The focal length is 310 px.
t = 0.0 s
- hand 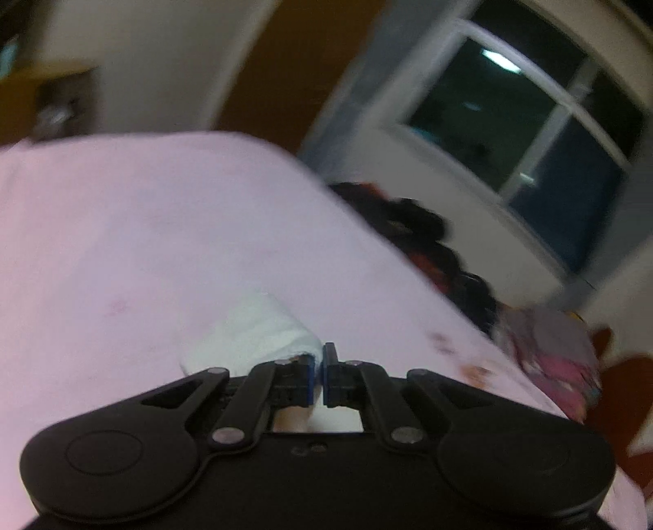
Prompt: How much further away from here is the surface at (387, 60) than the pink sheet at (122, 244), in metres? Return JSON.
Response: {"value_m": 1.18}

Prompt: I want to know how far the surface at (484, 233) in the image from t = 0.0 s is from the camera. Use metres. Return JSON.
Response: {"value_m": 1.70}

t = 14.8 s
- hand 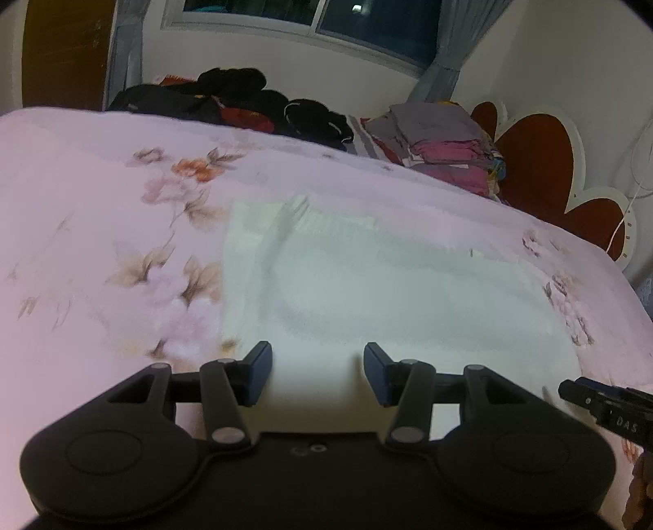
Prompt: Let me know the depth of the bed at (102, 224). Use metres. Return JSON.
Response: {"value_m": 0.22}

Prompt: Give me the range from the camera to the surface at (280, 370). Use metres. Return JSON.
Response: {"value_m": 0.18}

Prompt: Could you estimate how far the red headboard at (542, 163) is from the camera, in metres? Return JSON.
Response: {"value_m": 1.12}

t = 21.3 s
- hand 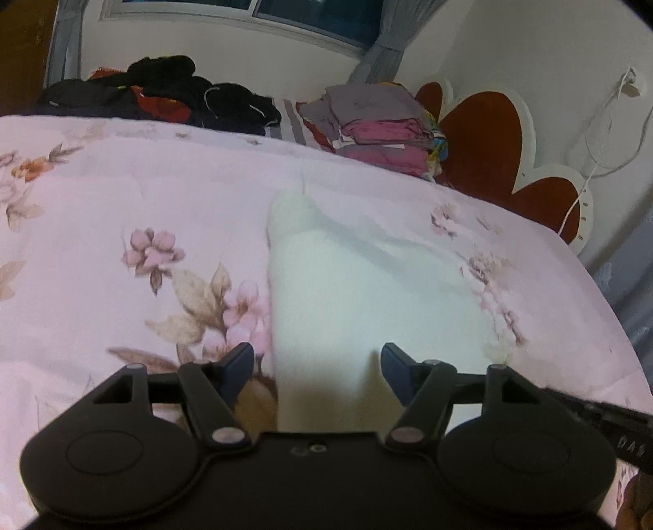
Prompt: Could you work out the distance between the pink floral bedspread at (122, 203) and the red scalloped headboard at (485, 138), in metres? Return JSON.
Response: {"value_m": 1.48}

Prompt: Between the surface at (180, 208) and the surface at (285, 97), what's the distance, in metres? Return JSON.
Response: {"value_m": 1.70}

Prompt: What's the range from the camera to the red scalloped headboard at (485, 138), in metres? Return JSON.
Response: {"value_m": 1.18}

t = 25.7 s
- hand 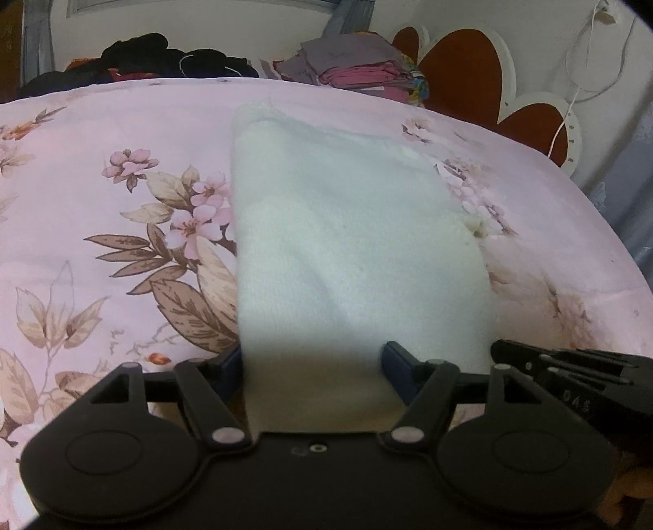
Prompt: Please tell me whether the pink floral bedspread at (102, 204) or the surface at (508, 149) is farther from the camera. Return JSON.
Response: {"value": "surface at (508, 149)"}

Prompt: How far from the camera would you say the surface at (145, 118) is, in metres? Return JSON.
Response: {"value_m": 0.26}

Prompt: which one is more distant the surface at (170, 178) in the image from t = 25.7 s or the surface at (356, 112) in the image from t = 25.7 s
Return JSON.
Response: {"value": "surface at (356, 112) in the image from t = 25.7 s"}

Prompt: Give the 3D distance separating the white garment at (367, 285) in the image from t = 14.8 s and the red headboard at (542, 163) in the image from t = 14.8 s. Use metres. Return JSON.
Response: {"value_m": 1.49}

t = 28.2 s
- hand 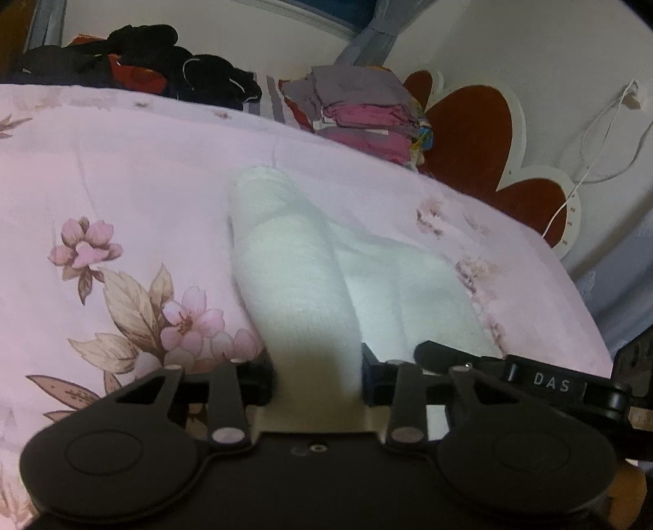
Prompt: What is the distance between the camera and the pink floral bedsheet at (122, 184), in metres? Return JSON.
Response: {"value_m": 0.19}

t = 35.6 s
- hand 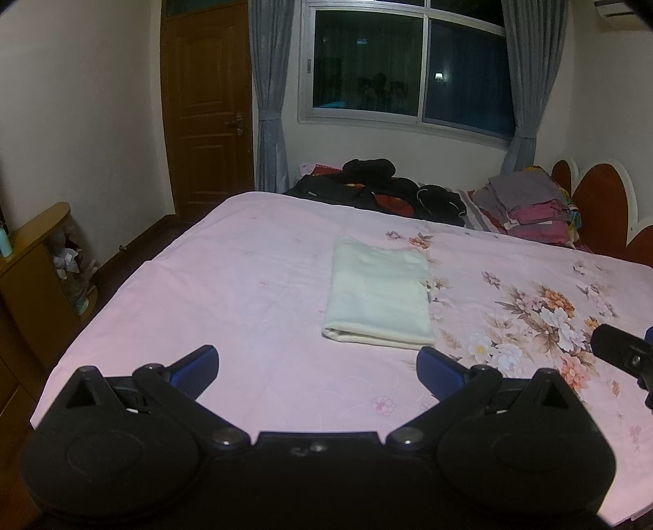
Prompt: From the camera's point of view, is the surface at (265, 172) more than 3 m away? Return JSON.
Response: {"value": false}

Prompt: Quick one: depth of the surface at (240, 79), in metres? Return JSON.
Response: {"value_m": 1.91}

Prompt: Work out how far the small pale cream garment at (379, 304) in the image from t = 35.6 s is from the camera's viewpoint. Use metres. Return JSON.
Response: {"value_m": 0.53}

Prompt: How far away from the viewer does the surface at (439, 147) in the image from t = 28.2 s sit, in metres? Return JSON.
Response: {"value_m": 1.33}

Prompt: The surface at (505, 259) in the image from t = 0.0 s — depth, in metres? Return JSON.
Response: {"value_m": 1.69}

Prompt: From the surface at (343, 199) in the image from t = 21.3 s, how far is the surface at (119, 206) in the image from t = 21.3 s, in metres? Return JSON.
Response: {"value_m": 0.26}

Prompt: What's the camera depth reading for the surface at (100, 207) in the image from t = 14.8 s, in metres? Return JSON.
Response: {"value_m": 0.23}

